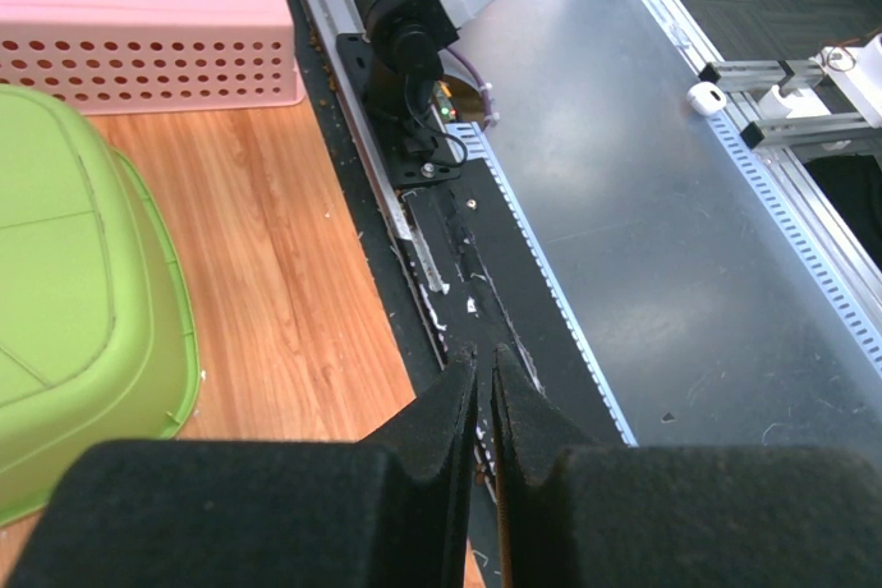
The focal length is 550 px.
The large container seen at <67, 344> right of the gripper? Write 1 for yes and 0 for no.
0
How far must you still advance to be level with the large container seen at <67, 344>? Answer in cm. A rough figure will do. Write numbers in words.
Five centimetres.
